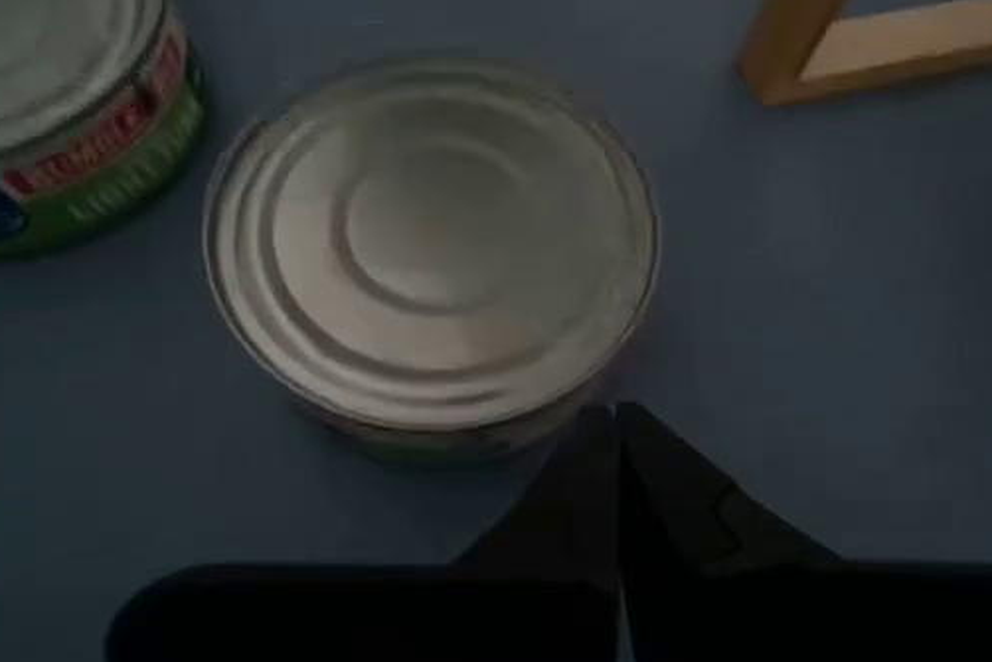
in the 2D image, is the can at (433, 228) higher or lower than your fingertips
Higher

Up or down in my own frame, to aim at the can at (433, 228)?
Up

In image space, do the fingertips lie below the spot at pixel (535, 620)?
No

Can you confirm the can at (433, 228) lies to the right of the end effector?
No

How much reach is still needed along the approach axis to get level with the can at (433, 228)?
Roughly 18 mm

